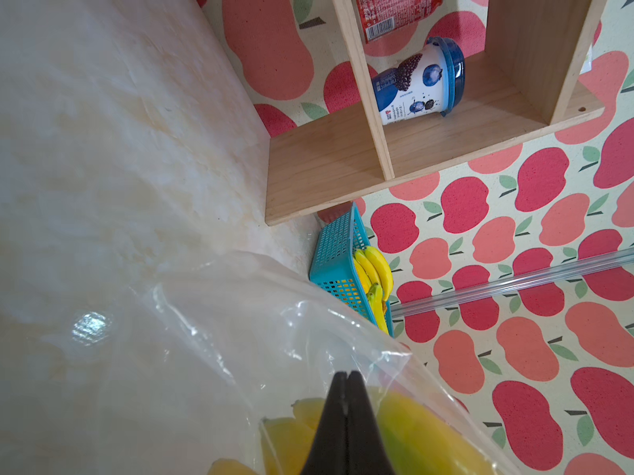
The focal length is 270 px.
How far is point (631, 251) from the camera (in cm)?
88.1
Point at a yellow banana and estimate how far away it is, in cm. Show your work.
Location: (372, 253)
Opposite edges: (371, 246), (390, 293)
Size in the image = √((390 − 371)² + (293 − 246)²) = 51 px
Real size ≈ 14.3 cm
Depth = focal length × real size / size in the image = 270 × 14.3 / 51 = 75.7 cm
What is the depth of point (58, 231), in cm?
16.8
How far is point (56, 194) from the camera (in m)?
0.171
